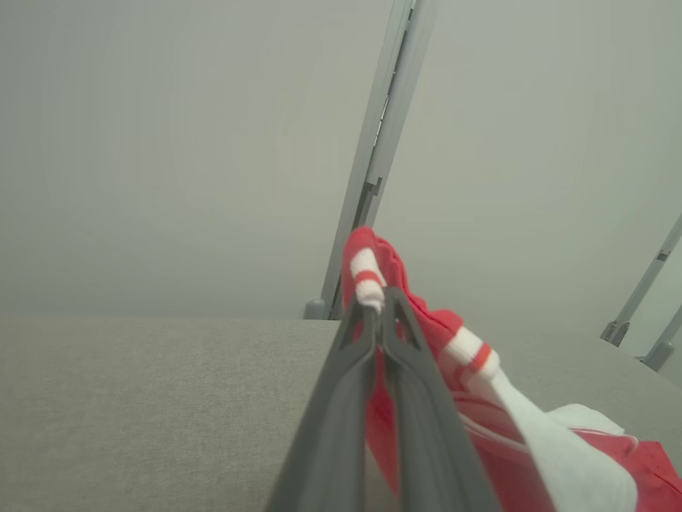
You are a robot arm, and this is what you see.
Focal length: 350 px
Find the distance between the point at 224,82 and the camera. 20.5 inches
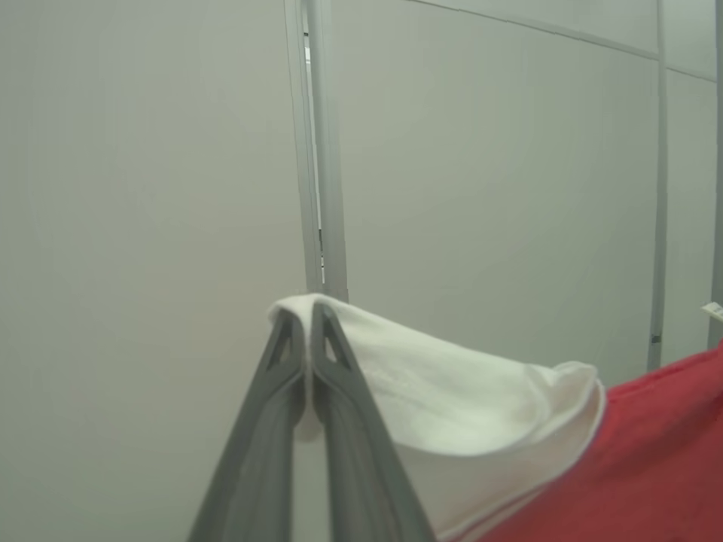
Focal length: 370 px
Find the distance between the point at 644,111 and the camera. 36.7 inches
